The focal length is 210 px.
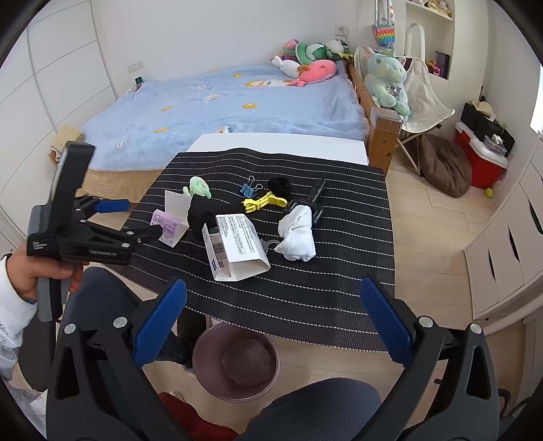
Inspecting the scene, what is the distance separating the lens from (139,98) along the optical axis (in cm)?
120.2

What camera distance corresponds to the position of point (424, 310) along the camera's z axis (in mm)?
575

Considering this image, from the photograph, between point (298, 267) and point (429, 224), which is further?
point (429, 224)

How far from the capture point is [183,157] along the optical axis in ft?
1.395

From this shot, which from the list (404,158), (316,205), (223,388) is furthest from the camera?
(404,158)

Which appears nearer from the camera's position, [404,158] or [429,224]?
[429,224]

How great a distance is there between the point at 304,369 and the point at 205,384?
0.322m

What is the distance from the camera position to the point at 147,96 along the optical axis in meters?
1.217

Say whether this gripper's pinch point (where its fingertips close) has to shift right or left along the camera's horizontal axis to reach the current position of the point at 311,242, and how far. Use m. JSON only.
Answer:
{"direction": "right", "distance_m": 0.043}

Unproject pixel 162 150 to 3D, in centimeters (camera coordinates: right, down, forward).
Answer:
(-37.2, -23.9, 61.9)

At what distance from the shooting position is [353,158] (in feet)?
1.183

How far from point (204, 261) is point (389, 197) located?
975 mm

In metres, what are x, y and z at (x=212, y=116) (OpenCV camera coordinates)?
(-0.230, -0.404, 0.726)

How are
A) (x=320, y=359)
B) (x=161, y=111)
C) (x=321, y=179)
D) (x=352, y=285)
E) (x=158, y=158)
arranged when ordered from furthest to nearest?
(x=161, y=111) > (x=158, y=158) > (x=320, y=359) > (x=321, y=179) > (x=352, y=285)

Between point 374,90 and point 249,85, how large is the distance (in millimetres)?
683

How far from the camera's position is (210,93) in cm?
98.2

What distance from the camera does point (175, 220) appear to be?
0.884 feet

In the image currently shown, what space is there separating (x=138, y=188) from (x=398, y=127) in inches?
36.81

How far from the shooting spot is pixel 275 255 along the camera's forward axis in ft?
0.821

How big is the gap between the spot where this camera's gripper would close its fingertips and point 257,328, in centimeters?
10.4

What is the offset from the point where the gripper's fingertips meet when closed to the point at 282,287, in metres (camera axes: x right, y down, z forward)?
(0.011, 0.039, 0.094)

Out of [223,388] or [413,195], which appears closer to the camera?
[223,388]

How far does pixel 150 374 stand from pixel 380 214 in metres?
0.881

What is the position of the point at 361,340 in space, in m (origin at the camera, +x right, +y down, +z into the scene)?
(0.093, 0.124, 0.174)

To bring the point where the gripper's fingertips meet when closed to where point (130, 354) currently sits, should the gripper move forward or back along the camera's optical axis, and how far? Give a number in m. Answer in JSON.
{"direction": "back", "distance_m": 0.083}

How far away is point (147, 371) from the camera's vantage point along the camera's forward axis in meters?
0.526

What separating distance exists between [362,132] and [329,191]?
0.886ft
